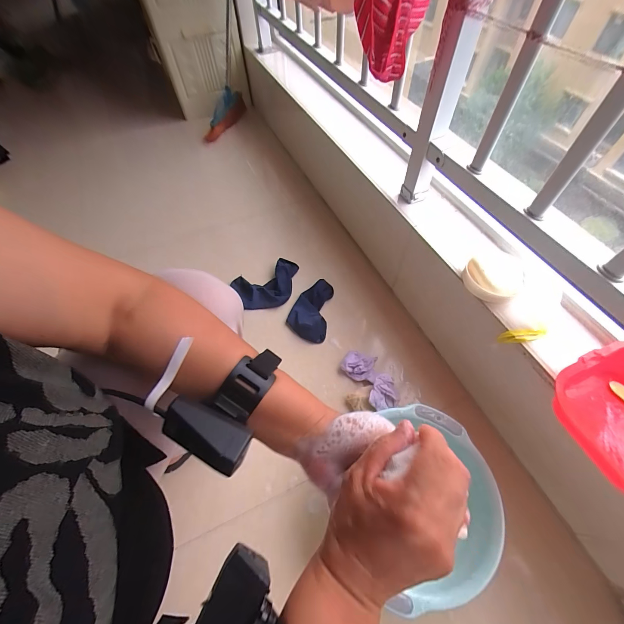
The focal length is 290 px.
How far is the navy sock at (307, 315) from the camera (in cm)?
77.3
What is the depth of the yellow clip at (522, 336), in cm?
48.9
